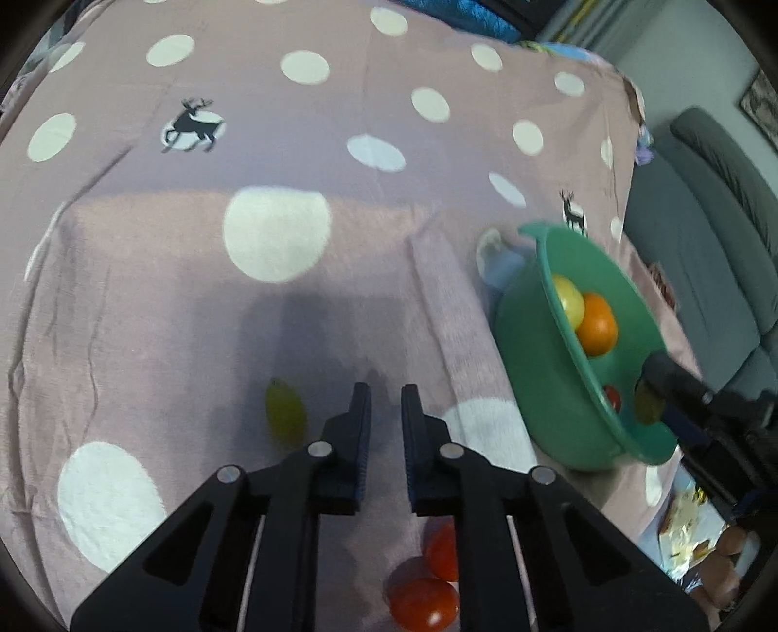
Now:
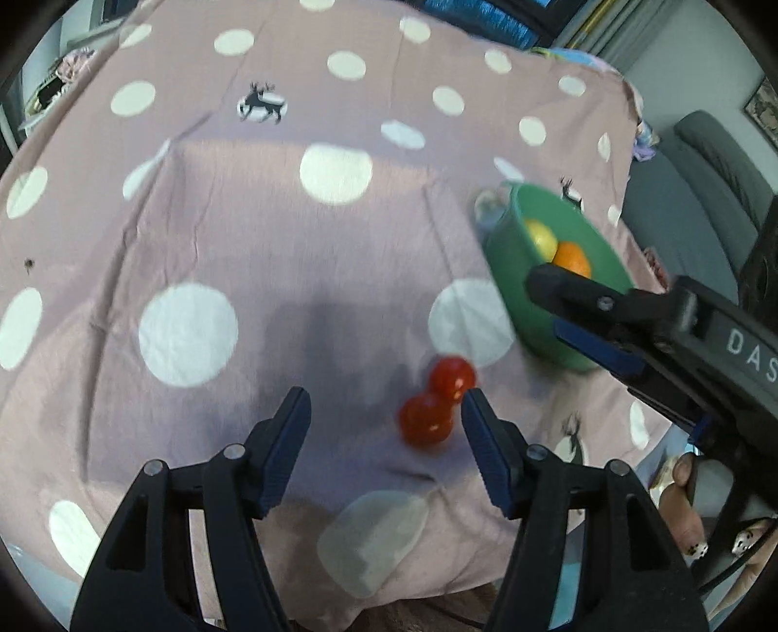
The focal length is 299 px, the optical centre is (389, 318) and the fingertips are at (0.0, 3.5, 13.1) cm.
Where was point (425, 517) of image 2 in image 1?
out of view
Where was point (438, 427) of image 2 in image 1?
[441, 617]
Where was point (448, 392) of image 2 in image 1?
[448, 577]
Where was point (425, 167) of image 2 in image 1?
[408, 206]
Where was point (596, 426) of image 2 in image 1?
[617, 508]
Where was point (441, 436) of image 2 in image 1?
[444, 627]
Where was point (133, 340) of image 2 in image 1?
[58, 523]
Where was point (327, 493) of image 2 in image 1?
out of view
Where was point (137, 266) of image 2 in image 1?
[34, 424]
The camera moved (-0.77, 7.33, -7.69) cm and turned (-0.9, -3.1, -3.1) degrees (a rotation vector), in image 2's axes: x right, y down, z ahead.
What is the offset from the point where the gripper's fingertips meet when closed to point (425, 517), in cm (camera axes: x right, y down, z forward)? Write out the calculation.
In image 1: out of view, so can't triangulate
Depth ≈ 12.7 cm
Right of the camera ≈ 1.8 cm
Down from the camera ≈ 10.2 cm
From the fingertips = (right, down, depth) - fingertips = (1.8, 10.2, 12.7) - (0.0, 3.5, 13.1) = (1.8, 6.7, -0.4) cm
Would closing now pinch that exact spot? no
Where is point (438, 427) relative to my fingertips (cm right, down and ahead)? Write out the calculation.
In image 1: (441, 617)
Lens distortion: too large to triangulate
Depth ≈ 15.4 cm
Right of the camera ≈ 2.7 cm
Down from the camera ≈ 6.0 cm
From the fingertips = (right, down, depth) - fingertips = (2.7, 6.0, 15.4) - (0.0, 3.5, 13.1) = (2.7, 2.5, 2.3) cm
Would closing now pinch that exact spot? no
